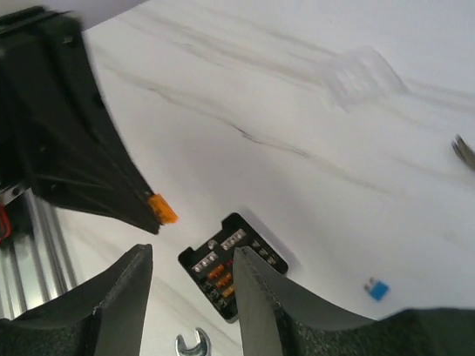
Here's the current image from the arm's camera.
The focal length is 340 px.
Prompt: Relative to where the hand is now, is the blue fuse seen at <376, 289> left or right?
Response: right

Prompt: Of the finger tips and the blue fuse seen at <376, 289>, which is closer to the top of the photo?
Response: the finger tips

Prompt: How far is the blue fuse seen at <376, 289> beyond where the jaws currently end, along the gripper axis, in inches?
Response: 3.1 inches

